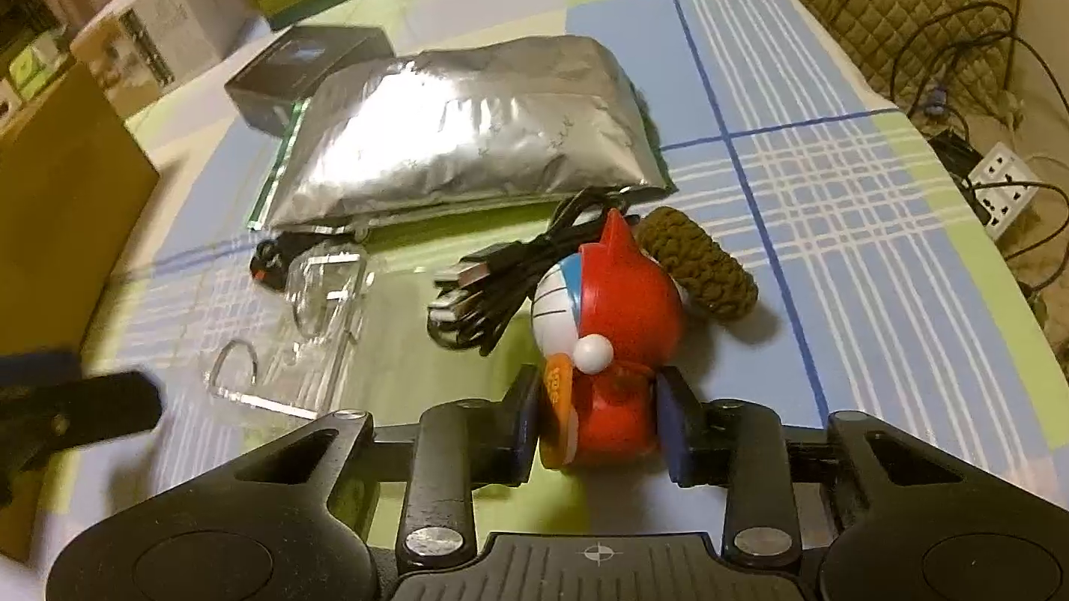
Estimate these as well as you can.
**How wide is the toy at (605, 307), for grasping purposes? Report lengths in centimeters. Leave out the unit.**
3.7

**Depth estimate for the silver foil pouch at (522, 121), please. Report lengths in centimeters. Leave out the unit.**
23.2

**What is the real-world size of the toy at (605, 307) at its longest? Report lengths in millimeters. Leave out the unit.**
58

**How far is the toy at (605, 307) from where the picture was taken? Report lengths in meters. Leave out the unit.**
0.136

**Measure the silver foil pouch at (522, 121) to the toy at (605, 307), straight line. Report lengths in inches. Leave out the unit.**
4.8

